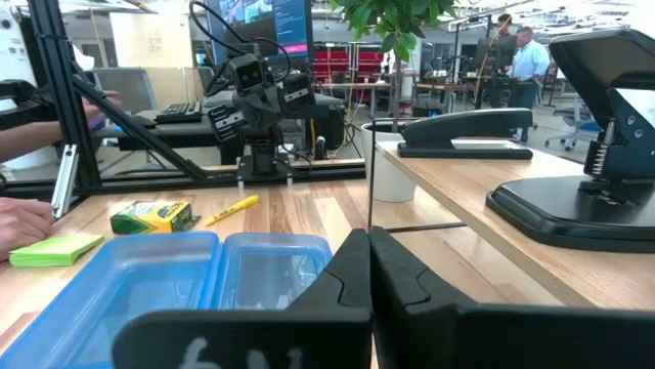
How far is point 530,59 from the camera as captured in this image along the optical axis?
12.917 ft

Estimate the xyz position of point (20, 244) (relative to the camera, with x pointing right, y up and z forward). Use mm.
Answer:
(-444, -83, 474)

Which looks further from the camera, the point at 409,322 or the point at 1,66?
the point at 1,66

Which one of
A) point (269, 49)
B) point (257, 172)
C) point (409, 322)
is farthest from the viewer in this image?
point (269, 49)

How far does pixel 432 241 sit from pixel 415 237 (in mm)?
29

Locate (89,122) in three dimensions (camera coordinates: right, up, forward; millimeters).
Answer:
(-542, 144, 744)

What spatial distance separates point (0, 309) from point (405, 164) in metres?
0.484

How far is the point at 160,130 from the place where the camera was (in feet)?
4.091

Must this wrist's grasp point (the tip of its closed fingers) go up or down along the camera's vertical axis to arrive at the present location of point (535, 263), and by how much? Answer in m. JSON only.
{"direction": "down", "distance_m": 0.026}

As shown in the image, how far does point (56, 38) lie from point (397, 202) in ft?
2.438

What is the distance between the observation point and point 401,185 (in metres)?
0.671

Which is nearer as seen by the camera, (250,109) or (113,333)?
(113,333)

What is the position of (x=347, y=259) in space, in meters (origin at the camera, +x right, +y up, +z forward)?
(0.004, -0.018, 0.081)

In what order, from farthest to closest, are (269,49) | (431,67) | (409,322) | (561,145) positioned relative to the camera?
(431,67), (561,145), (269,49), (409,322)

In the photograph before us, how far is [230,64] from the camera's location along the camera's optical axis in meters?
0.553

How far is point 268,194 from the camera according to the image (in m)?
0.735

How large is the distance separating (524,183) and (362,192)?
1.605 ft

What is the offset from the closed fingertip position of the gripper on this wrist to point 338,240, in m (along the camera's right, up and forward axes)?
(0.004, -0.068, 0.424)

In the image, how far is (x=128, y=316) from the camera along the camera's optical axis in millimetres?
369

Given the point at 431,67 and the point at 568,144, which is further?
the point at 431,67

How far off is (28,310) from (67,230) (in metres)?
0.233

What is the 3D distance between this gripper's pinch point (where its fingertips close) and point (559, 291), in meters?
0.133

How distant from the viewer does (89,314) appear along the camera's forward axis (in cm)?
35.7

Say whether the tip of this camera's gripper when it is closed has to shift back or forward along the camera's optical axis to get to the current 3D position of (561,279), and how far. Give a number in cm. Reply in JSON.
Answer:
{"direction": "forward", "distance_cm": 6.2}

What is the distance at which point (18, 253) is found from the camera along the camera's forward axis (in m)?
0.452

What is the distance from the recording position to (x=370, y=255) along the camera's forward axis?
0.086 m

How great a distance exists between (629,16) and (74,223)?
5235 mm
